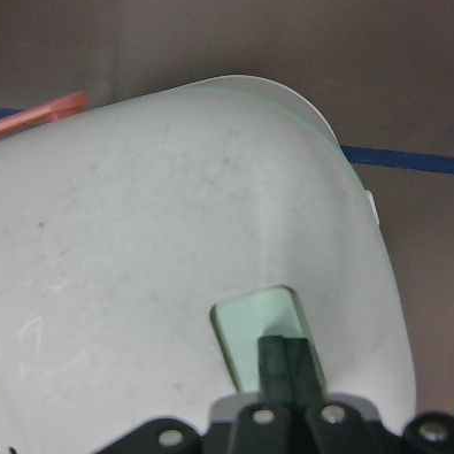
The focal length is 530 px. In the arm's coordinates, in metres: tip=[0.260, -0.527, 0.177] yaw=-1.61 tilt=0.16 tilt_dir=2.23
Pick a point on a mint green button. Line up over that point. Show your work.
Mint green button: pixel (247, 331)
Where the gripper would land: (298, 216)
Offset right in the image ≈ -0.011 m
Offset up in the image ≈ 0.015 m (measured in the arm's xy plane; from this camera angle, the point appears below the landing spot)
Image right, in the arm's axes = (cos(yaw), sin(yaw)) = (cos(-1.61), sin(-1.61)) = (-0.039, -0.999)
Image up, in the arm's axes = (-sin(yaw), cos(yaw)) = (0.999, -0.039)
Move = offset right × image right + offset up × image up = -0.011 × (-0.039, -0.999) + 0.015 × (0.999, -0.039) = (0.015, 0.010) m
Target = tip + move = (0.260, -0.527) + (0.015, 0.010) = (0.275, -0.517) m
Distance to move = √(0.015² + 0.010²) = 0.018 m
Already lined up (within 0.02 m)? 0.018 < 0.02, so yes
